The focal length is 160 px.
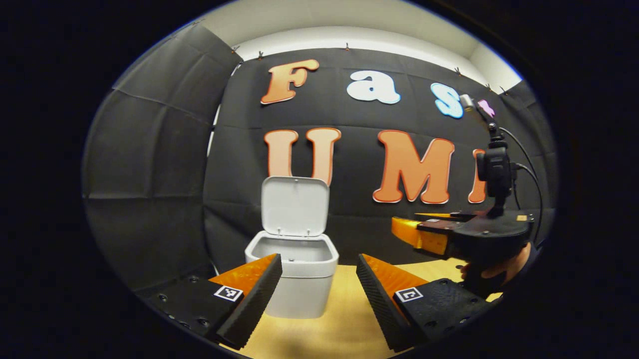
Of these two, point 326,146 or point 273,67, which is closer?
point 326,146

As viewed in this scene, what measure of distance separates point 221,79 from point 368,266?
1104mm

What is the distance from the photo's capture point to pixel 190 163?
21.48 inches

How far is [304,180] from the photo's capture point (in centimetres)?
48.3

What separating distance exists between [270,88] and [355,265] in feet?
3.725

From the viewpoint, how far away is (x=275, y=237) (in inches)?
18.63

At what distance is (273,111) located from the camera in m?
0.693

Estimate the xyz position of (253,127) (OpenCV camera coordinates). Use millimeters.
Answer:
(-327, -309, 709)

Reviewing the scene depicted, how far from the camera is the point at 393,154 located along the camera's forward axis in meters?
0.575

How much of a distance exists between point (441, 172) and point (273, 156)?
754 mm

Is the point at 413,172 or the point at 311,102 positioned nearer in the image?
the point at 413,172

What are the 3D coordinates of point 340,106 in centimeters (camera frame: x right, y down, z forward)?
(9.4, -38.0, 63.2)

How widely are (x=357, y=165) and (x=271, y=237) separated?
434 millimetres

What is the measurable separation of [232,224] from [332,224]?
1.590 feet

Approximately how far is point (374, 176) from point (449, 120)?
0.527 metres

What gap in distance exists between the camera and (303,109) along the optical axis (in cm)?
66.6

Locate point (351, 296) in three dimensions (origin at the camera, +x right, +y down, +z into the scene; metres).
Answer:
(0.126, 0.514, 0.469)

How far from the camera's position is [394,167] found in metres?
0.578

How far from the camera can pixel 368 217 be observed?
630 millimetres

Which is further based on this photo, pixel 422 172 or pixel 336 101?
pixel 336 101

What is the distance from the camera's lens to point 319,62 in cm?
64.9
